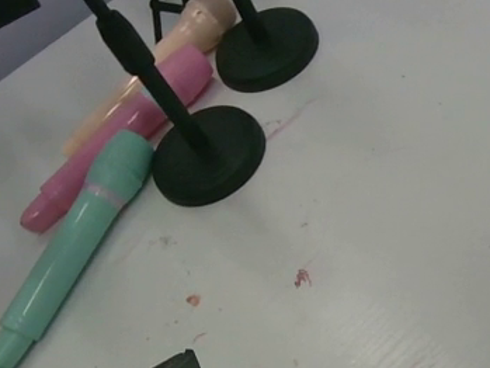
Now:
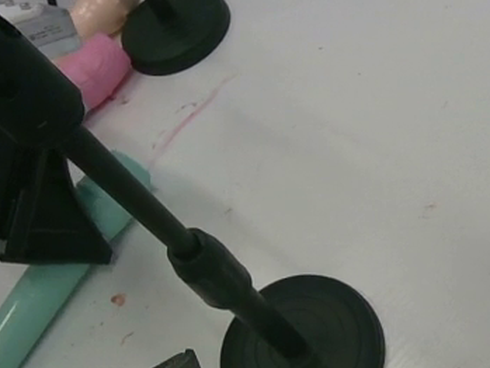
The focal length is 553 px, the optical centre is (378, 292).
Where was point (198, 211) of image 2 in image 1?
[276, 223]
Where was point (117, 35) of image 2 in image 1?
[211, 53]
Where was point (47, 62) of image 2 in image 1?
moved
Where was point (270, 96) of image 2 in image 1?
[351, 118]
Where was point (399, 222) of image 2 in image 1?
[469, 249]
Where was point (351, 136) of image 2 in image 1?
[427, 163]
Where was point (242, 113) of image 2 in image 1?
[323, 132]
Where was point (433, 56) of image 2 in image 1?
out of view
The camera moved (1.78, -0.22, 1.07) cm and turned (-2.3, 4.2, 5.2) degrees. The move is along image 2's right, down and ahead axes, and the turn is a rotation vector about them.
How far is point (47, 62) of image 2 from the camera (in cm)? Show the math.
In image 1: it moved, so can't triangulate
Estimated depth ≈ 14.9 cm
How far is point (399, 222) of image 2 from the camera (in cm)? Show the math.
In image 1: (469, 249)
Lens distortion: small
Corrected for the turn = (469, 249) rotated by (2.3, -4.2, -5.2) degrees = (423, 221)
Disparity in x = 423 - 399 = 24 px
Pixels from centre = 423 - 378 = 45 px
Depth = (focal length × move right - pixels from centre × move ahead) / disparity = (553 × 1.78 - 45 × 1.07) / 24 = (984.34 - 48.15) / 24 = 936.19 / 24 = 39.0 cm
